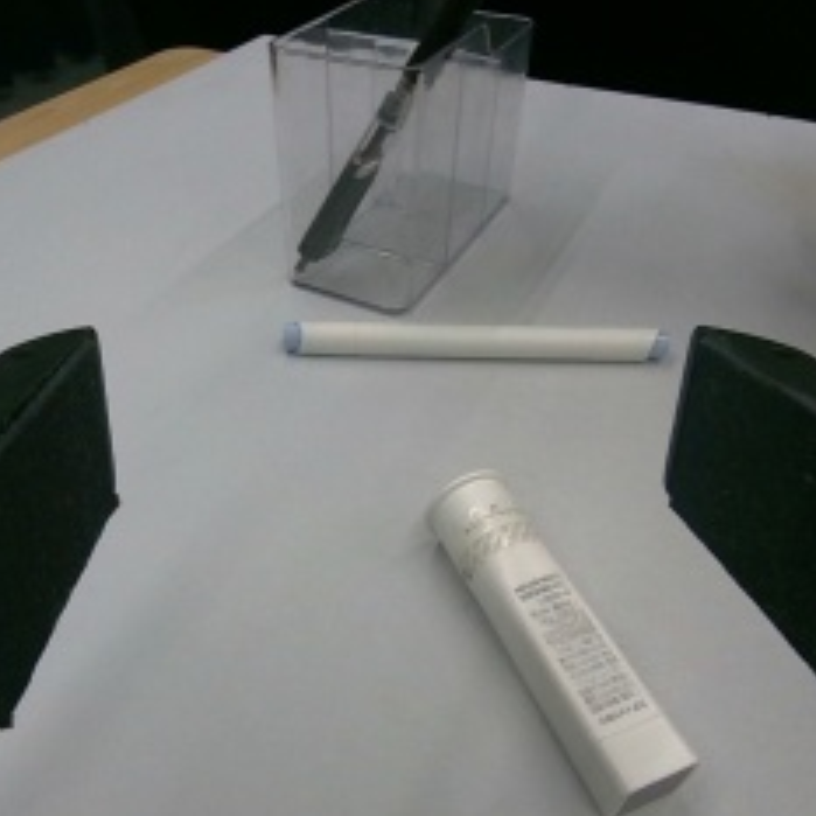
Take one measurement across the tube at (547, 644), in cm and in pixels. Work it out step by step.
Actual size: about 2.5 cm
Edges: (511, 666), (595, 616)
Size in the image = sqrt((595 - 511)^2 + (666 - 616)^2) = 98 px
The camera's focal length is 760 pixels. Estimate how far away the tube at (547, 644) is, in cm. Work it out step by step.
Distance = focal length * actual size / size in the image = 760 * 2.5 / 98 = 19.4 cm
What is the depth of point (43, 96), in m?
2.287
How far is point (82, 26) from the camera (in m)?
2.381
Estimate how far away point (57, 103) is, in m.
0.575
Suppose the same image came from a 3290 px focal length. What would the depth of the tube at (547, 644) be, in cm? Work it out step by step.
Distance = focal length * actual size / size in the image = 3290 * 2.5 / 98 = 83.9 cm
